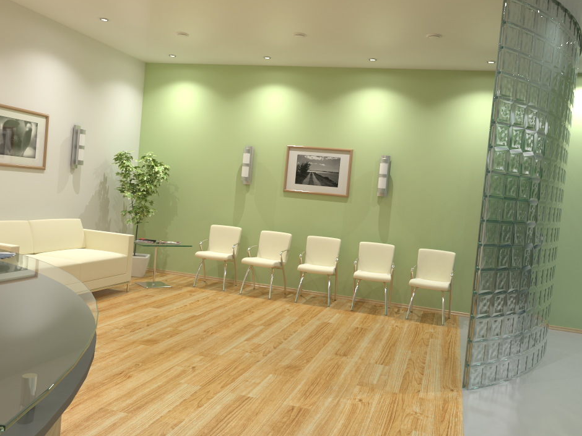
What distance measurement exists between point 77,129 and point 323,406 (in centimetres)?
532

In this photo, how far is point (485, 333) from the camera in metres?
4.58

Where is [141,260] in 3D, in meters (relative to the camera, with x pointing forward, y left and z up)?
(8.19, 2.23, -0.63)

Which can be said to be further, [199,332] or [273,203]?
[273,203]

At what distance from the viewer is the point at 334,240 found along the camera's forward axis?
7875 millimetres

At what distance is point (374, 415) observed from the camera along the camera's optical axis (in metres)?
3.82

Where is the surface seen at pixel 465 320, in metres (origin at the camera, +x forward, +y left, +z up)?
(7.27, -2.31, -1.36)

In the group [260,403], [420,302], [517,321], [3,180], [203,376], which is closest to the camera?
[260,403]

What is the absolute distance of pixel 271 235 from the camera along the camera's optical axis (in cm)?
809

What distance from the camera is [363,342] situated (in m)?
5.69

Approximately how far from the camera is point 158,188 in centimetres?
884

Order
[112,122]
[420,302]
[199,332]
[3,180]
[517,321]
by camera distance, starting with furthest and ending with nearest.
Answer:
[112,122]
[420,302]
[3,180]
[199,332]
[517,321]

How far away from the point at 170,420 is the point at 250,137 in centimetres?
552

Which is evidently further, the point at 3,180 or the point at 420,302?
the point at 420,302

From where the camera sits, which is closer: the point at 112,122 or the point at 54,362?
the point at 54,362

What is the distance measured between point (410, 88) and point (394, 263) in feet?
8.11

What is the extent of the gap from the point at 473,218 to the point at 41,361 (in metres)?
7.08

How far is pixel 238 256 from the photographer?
8464mm

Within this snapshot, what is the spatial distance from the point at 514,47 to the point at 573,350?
3.62 m

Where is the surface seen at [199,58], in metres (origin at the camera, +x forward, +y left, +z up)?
(8.21, 1.38, 2.39)

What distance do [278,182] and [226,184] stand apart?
2.81 feet

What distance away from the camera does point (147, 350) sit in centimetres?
480

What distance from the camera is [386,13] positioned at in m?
5.48
